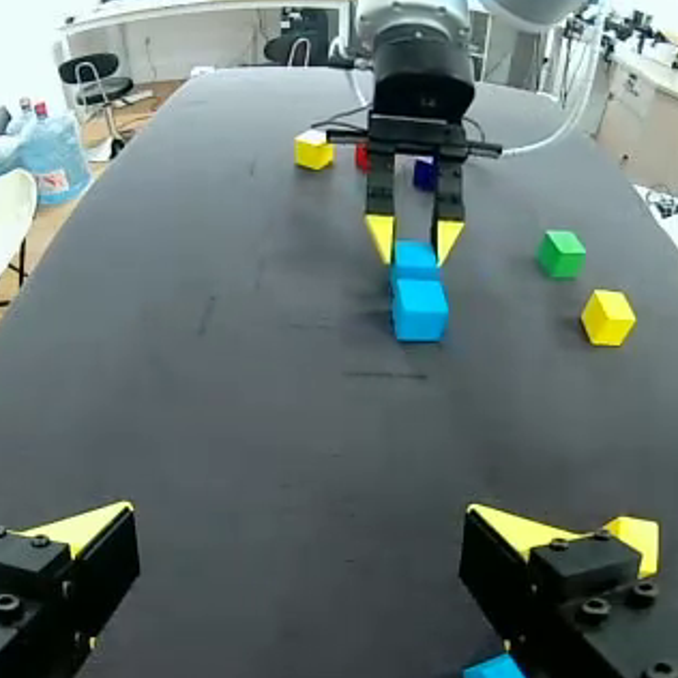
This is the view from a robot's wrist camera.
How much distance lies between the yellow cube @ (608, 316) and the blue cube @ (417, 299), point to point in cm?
Roughly 15.1 cm.
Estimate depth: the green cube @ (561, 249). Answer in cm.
Roughly 32.3 cm.
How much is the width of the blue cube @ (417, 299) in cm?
Roughly 3.5 cm.
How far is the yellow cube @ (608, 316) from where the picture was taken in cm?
Roughly 27.5 cm.
